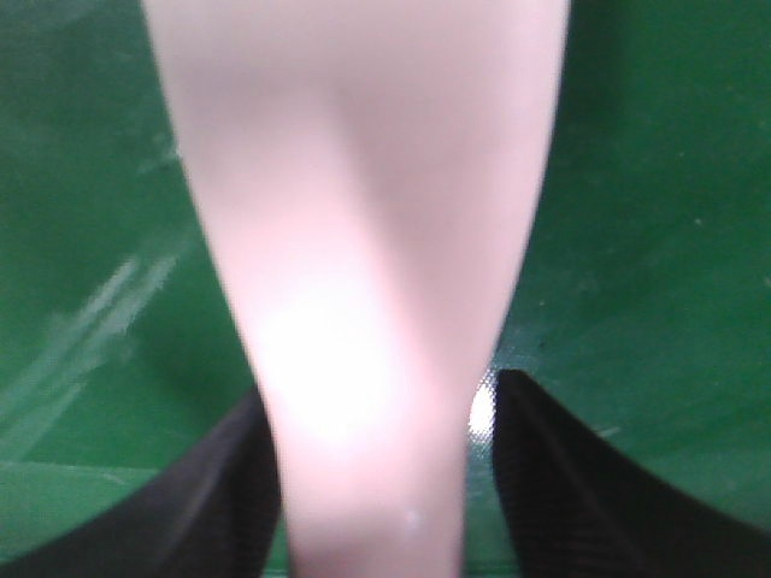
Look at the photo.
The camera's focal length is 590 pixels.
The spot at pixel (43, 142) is 0.0 cm above the table.
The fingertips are 2.7 cm off the table.
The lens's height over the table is 11.7 cm.
